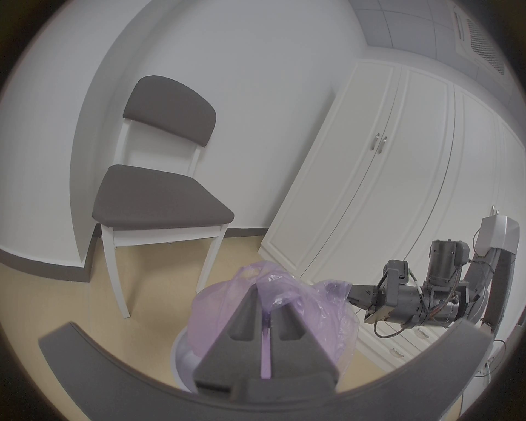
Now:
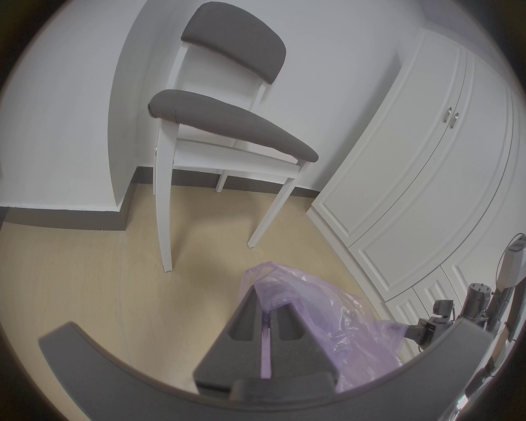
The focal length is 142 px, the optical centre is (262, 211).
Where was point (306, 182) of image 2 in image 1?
[256, 221]
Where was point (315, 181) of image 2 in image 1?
[265, 219]
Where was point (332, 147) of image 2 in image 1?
[275, 188]
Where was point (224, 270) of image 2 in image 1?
[174, 316]
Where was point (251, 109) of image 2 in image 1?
[188, 172]
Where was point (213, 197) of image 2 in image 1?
[165, 249]
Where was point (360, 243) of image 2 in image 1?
[308, 273]
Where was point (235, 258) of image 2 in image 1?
[184, 304]
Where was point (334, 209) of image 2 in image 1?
[280, 246]
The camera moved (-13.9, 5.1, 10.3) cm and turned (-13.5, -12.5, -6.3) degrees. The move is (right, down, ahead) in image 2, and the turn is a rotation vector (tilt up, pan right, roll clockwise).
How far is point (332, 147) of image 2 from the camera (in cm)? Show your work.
In image 1: (275, 188)
Lens distortion: too large to triangulate
Estimated depth ~ 96.2 cm
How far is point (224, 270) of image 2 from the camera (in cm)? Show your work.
In image 1: (174, 316)
Lens distortion: too large to triangulate
Estimated depth ~ 46.1 cm
